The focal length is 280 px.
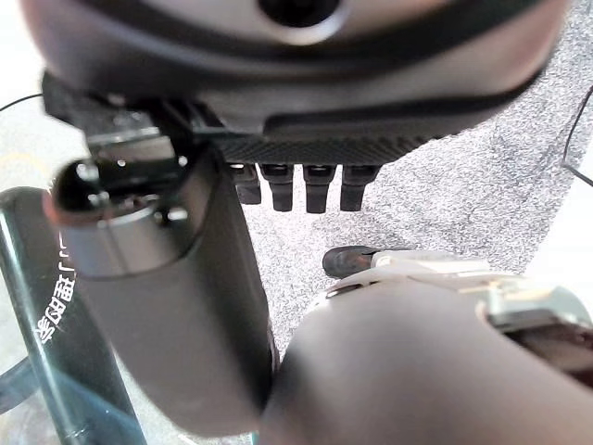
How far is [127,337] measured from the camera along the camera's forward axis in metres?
0.068

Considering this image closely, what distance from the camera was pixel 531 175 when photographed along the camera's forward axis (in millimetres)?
540

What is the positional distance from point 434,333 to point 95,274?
0.109m

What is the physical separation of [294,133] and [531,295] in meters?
0.115

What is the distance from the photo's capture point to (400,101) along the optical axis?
5.5 centimetres

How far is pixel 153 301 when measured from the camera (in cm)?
6.3

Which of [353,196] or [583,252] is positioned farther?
[583,252]

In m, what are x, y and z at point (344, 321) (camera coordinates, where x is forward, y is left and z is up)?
(0.127, -0.023, -0.041)

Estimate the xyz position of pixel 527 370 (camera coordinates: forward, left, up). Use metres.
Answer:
(0.085, -0.072, -0.043)

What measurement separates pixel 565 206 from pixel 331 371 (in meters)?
0.665

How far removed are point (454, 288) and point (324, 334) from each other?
0.230ft

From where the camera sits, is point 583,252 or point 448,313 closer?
point 448,313

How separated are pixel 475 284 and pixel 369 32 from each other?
0.460ft

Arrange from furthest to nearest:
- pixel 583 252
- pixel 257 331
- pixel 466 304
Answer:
1. pixel 583 252
2. pixel 466 304
3. pixel 257 331

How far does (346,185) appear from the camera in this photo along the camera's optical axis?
0.408 ft

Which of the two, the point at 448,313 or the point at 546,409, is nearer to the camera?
the point at 546,409

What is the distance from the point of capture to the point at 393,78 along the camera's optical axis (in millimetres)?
51

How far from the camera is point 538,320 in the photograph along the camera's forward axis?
97mm

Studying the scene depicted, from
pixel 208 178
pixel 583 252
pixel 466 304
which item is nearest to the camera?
pixel 208 178

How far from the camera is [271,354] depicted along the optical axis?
9.6 cm

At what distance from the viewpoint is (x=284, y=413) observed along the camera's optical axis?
0.308ft

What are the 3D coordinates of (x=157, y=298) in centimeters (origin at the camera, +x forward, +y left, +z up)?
(6.3, 3.1, -1.5)

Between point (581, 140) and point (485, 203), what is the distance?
0.209 m
